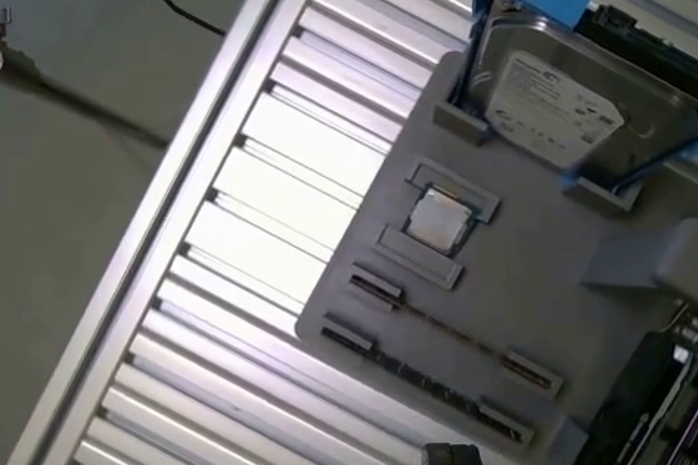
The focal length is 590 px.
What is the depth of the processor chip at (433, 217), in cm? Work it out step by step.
Real size ≈ 3.6 cm
Edges: (413, 207), (465, 235)
Size in the image = √((465 - 413)² + (235 - 207)²) = 59 px
Distance = focal length × real size / size in the image = 590 × 3.6 / 59 = 36.0 cm
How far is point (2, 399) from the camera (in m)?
1.14
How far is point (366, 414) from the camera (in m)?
0.38
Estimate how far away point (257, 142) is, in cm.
37.4
